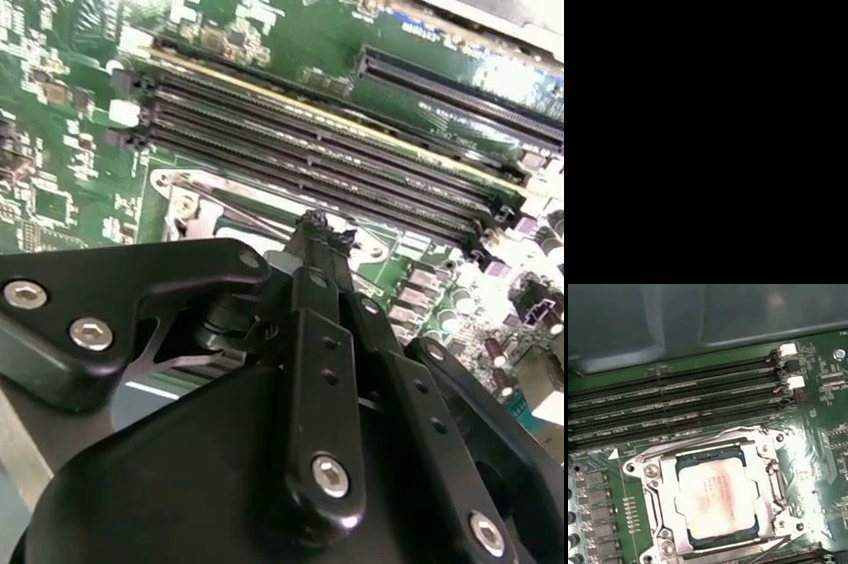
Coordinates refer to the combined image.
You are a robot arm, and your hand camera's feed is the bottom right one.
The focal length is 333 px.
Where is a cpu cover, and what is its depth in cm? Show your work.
Position in the image: (664, 500)
Opposite edges: (647, 514), (784, 482)
Span in pixels = sqrt((784 - 647)**2 + (514 - 482)**2) = 141 px
Actual span ~ 8.4 cm
Distance = focal length * actual span / span in pixels = 333 * 8.4 / 141 = 19.8 cm
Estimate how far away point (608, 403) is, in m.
0.202
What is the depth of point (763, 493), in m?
0.198
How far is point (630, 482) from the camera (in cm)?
20.1
